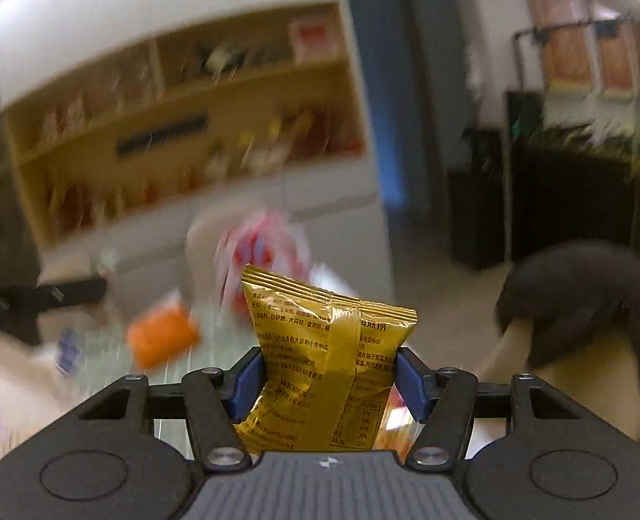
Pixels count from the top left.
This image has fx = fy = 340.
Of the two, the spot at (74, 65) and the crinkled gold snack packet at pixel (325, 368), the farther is the spot at (74, 65).
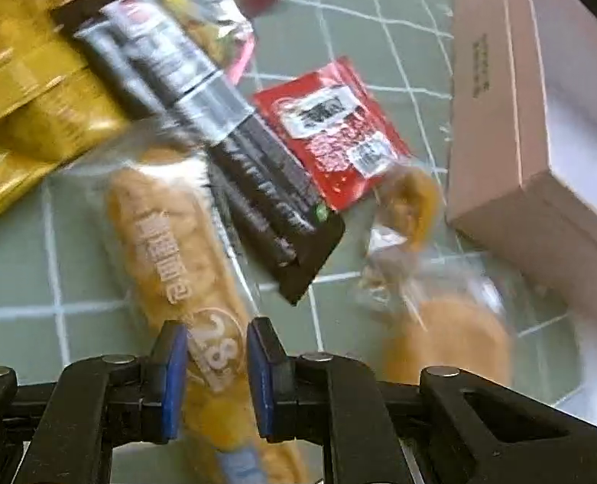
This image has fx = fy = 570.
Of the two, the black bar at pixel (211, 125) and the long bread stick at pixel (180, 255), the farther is the black bar.
